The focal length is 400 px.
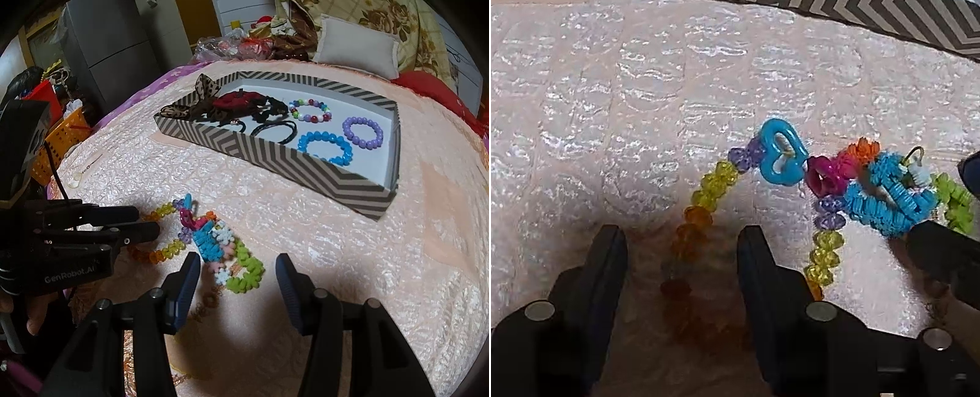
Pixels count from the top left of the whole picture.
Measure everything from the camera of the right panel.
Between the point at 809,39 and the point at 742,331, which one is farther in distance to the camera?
the point at 809,39

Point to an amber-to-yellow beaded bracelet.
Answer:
(698, 213)

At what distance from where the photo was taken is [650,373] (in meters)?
0.113

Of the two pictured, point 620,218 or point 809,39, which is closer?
point 620,218

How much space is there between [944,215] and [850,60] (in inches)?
3.16

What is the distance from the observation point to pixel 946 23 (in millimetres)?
161

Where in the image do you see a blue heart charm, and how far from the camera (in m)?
(780, 152), 0.140 m

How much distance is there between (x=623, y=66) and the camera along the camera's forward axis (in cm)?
14.5

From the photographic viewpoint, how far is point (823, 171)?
0.129m

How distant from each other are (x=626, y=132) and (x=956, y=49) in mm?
177

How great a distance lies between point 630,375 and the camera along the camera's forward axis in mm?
112

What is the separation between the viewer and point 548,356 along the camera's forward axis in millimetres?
69

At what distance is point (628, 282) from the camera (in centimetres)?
12.1

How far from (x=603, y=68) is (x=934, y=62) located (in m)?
0.163

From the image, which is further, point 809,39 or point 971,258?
point 809,39

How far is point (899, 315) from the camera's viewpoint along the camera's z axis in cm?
13.5

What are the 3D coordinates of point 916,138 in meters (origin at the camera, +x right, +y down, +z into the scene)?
(0.081, -0.024, 0.160)

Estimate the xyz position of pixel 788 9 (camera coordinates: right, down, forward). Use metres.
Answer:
(0.027, -0.087, 0.169)

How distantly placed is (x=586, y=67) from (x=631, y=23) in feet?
0.098
